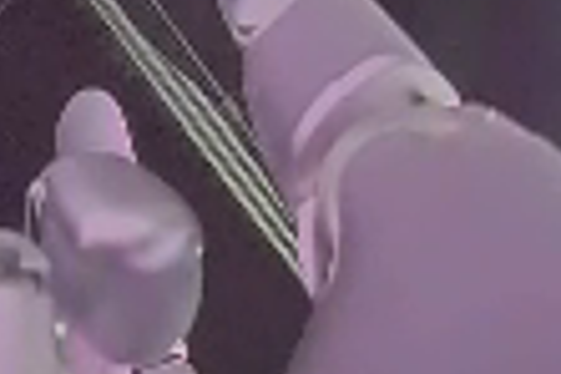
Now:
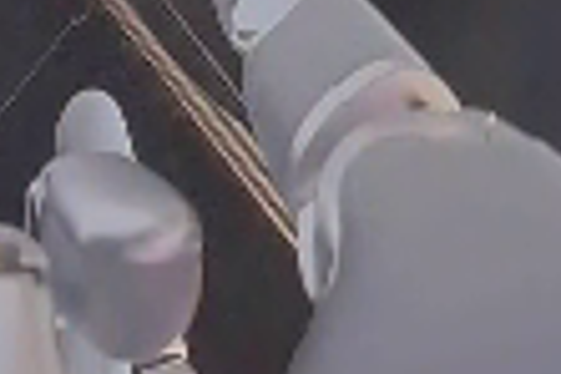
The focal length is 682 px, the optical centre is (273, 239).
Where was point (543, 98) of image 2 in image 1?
[500, 69]
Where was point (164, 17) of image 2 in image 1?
out of view
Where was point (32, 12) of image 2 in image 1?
out of view
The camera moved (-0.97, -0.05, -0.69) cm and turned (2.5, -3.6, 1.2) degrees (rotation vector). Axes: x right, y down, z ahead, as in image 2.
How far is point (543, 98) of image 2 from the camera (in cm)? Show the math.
Match in image 1: (500, 69)
Lens distortion: too large to triangulate
Depth ~ 122.7 cm
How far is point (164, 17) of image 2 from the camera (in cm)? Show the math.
Match in image 1: out of view, so can't triangulate
Depth ~ 103.5 cm
